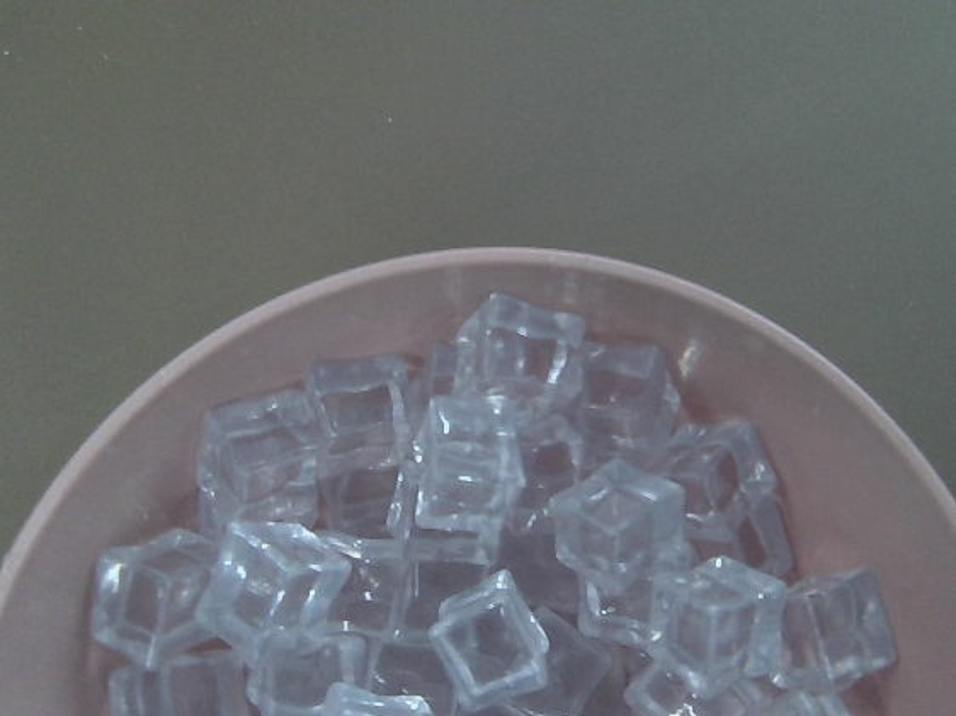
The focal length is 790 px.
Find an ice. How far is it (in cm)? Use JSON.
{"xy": [148, 585], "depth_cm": 17.0}
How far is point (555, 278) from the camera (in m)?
0.161
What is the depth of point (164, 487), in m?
0.169
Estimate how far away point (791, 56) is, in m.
0.275
